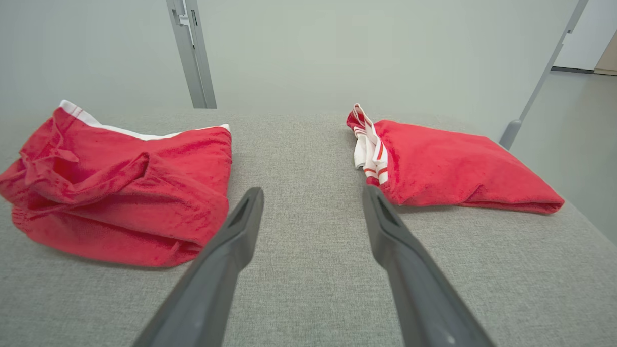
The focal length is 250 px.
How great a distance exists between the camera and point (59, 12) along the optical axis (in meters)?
0.59

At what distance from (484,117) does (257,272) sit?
87.2 centimetres

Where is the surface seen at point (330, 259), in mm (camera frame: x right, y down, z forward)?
(18, 70, 201)

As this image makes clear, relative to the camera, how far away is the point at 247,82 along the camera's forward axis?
709mm

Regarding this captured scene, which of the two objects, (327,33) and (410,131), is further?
(327,33)

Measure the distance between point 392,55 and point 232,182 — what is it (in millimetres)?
605

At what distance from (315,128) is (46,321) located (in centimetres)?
34.3

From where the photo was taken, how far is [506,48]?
657mm

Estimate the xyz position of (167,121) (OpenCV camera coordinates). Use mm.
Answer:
(-221, -81, 381)

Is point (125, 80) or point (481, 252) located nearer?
point (481, 252)

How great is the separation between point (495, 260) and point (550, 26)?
77.9 cm

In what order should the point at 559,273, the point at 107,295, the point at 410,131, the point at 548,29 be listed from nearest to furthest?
the point at 107,295 < the point at 559,273 < the point at 410,131 < the point at 548,29

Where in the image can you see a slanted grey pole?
(536, 91)

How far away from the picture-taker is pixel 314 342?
158mm

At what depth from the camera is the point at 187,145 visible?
0.24 metres

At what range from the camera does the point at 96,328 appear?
154 millimetres

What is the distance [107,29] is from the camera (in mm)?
621

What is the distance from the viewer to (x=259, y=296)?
0.18 meters
